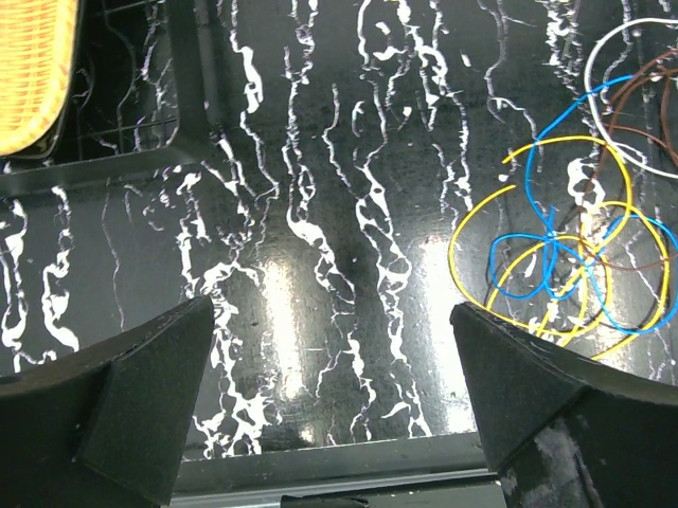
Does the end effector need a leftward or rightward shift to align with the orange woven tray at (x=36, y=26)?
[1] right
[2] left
2
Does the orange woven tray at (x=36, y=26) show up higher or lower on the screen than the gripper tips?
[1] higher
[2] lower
1
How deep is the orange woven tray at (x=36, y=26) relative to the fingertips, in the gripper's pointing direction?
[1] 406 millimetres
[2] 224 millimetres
2
